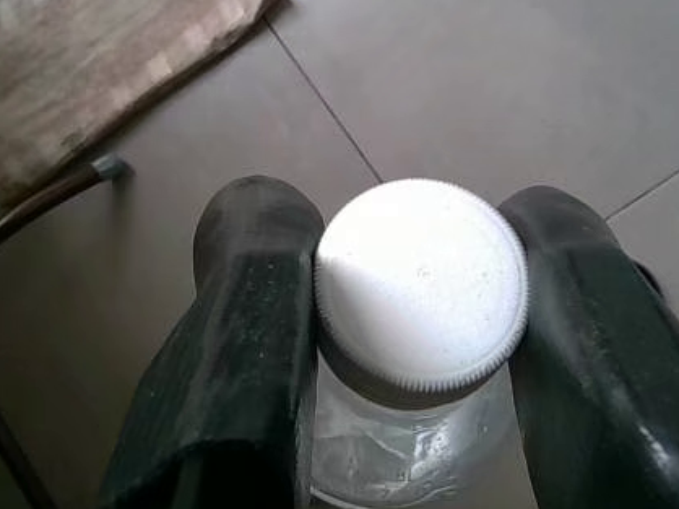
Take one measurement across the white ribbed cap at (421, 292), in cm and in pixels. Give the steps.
True size ≈ 2.7 cm
Opposite edges: (421, 179), (421, 392)
Size in the image = 392 - 179 = 213 px
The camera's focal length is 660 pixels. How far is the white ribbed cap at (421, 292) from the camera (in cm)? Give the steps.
Distance from the camera = focal length × true size / size in the image = 660 × 2.7 / 213 = 8.4 cm
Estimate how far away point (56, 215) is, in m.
0.763
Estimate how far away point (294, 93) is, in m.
0.684
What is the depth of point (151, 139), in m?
0.724
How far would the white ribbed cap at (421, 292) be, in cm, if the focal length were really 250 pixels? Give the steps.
Distance from the camera = focal length × true size / size in the image = 250 × 2.7 / 213 = 3.2 cm
